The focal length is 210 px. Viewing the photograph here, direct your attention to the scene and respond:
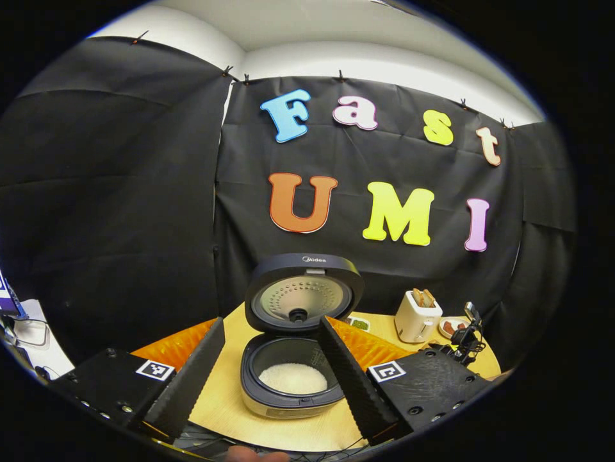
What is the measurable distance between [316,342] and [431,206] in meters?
0.811

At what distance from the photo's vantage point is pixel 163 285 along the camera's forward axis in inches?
26.69

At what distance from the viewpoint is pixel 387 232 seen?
0.868 metres

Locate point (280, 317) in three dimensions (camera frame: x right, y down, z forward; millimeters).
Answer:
(-51, 205, 389)

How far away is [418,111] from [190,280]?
4.811 ft

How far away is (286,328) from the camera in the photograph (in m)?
0.391

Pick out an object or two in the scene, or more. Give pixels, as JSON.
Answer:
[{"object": "rice cooker", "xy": [291, 392]}]

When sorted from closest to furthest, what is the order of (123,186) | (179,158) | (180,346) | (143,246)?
(180,346) → (123,186) → (143,246) → (179,158)

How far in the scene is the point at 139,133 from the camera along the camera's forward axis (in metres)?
0.479

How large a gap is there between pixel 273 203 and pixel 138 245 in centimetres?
62.2

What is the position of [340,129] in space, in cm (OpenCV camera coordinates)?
(17.0, -53.6, 84.2)

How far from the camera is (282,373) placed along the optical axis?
0.348m

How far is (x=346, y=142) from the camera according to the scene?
84.8 centimetres

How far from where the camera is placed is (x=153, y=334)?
24.08 inches

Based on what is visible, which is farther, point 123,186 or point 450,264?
point 450,264

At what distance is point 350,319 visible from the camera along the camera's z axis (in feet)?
2.367

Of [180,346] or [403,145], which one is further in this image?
[403,145]

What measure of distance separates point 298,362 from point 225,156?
998mm
